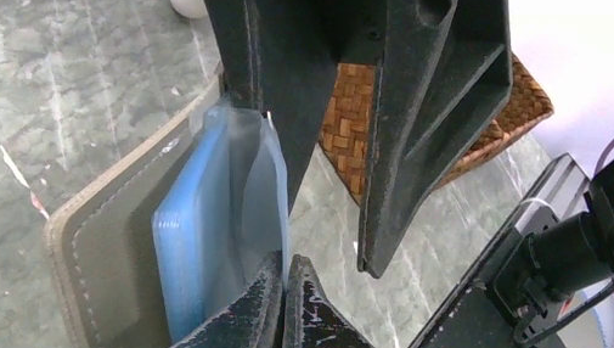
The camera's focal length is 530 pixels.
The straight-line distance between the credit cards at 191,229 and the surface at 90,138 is 21 centimeters.
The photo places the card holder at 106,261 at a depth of 10 centimeters.
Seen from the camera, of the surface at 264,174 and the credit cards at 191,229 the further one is the surface at 264,174.
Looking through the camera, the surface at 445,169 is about 17 centimeters away.
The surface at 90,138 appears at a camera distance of 29 centimeters.
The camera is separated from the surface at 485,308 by 42 centimeters.
